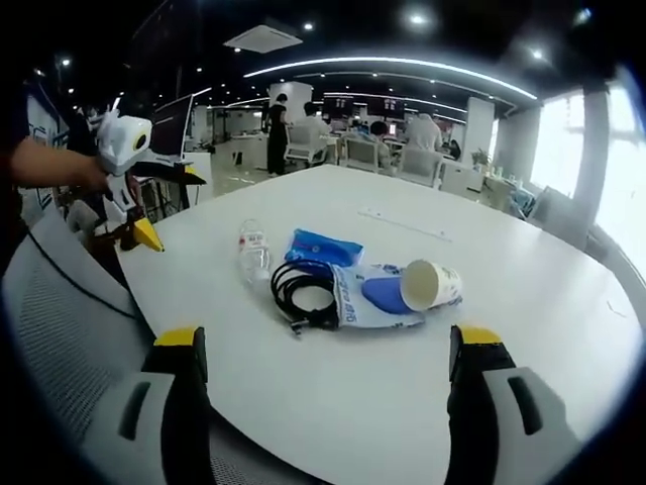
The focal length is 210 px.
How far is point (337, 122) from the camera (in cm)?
336.0
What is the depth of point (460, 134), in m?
4.235
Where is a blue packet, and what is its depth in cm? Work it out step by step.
Pixel: (319, 248)
Opposite edges: (291, 245), (361, 252)
Apparent span = √((361 − 291)² + (252 − 245)²) = 70 px
Actual span ≈ 13.1 cm
Distance = focal length × actual span ÷ apparent span = 210 × 13.1 ÷ 70 = 39.3 cm
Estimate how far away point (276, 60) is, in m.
3.592
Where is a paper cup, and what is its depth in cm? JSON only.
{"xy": [431, 285], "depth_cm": 25.1}
